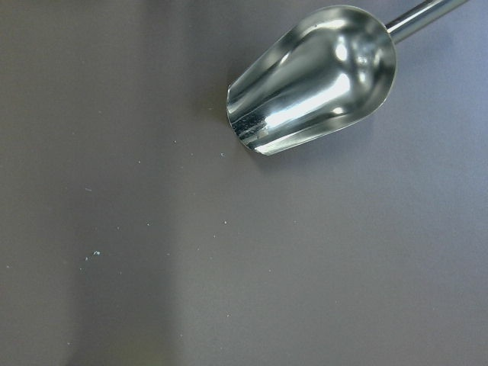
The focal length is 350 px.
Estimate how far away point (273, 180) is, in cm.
32.8
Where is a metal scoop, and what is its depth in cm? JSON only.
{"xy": [328, 72], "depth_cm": 30.3}
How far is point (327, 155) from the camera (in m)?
0.331
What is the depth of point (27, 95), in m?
0.312
